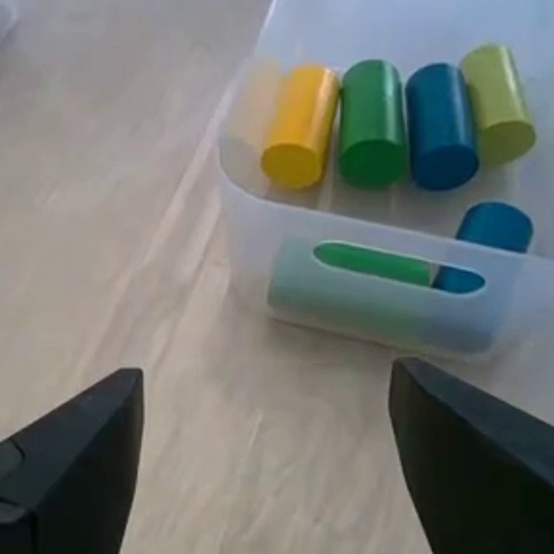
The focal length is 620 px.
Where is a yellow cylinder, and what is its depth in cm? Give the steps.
Location: (291, 161)
Edge pixels: (274, 118), (329, 134)
Size in the image = sqrt((329 - 274)^2 + (134 - 118)^2) = 57 px
Actual size: about 2.7 cm
Depth = focal length * actual size / size in the image = 620 * 2.7 / 57 = 29.4 cm
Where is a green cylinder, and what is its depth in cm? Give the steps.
Location: (371, 88)
Edge pixels: (340, 124), (404, 124)
Size in the image = 404 - 340 = 64 px
Actual size: about 2.9 cm
Depth = focal length * actual size / size in the image = 620 * 2.9 / 64 = 28.1 cm
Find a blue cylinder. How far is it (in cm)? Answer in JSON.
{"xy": [444, 163], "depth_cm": 28.4}
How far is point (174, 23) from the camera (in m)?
0.39
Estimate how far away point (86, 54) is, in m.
0.38
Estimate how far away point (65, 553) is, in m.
0.07
